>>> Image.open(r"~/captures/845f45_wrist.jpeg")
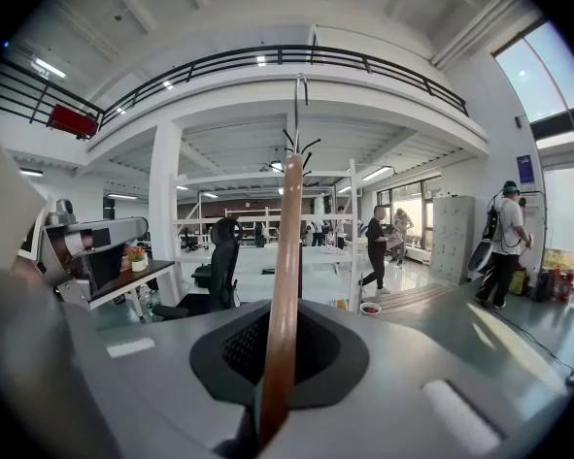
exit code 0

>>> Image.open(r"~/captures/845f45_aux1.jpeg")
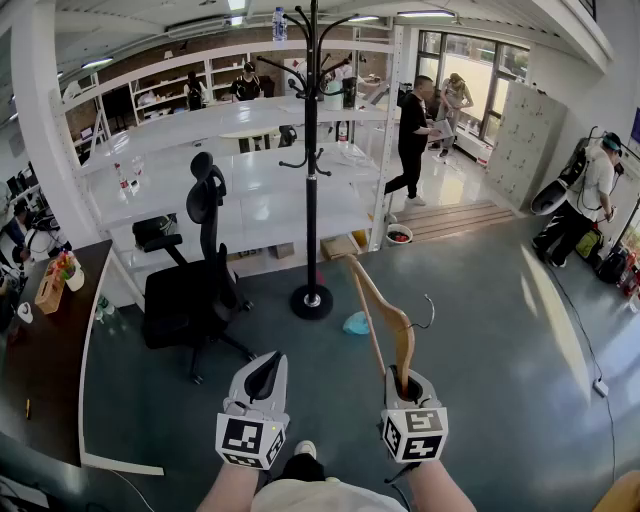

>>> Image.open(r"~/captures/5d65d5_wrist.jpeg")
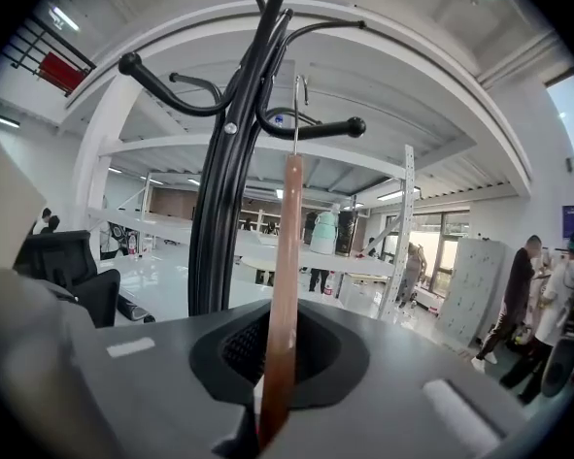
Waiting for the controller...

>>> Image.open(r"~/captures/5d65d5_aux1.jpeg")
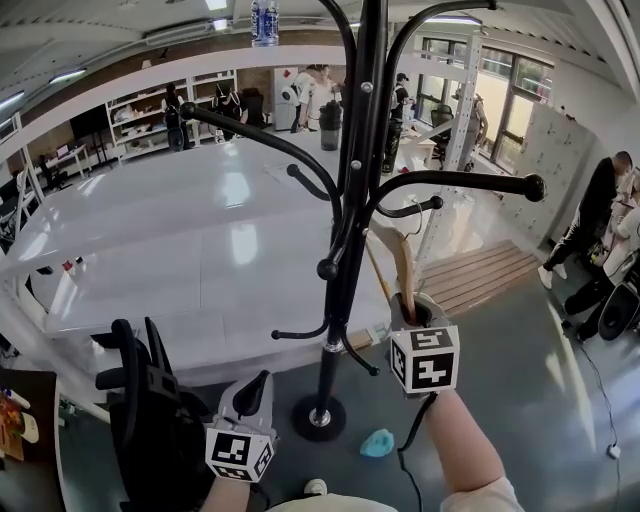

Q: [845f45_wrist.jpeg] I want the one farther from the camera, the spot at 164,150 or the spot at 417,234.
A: the spot at 417,234
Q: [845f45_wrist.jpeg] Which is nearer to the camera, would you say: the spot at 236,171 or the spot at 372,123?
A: the spot at 372,123
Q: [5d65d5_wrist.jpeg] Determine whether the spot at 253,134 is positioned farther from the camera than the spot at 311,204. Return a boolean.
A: false
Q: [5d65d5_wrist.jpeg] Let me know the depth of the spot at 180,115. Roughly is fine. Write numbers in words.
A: one hundred fifty-four centimetres
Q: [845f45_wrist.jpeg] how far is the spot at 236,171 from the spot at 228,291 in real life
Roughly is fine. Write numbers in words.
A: three hundred forty-six centimetres
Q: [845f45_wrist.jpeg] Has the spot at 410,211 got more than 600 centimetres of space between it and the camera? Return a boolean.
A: false
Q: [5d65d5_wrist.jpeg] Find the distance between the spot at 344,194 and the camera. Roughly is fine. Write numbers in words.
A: one hundred seven centimetres
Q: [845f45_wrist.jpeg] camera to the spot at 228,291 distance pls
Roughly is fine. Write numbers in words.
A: one hundred six centimetres
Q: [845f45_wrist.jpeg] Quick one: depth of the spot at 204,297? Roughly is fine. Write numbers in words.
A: one hundred twenty-one centimetres
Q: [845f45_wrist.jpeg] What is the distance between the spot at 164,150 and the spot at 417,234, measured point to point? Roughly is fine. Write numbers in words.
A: six hundred fifteen centimetres
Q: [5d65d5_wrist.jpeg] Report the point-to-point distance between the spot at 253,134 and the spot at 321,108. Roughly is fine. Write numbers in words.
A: one hundred seventy-two centimetres
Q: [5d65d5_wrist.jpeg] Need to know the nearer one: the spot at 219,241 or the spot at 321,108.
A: the spot at 219,241
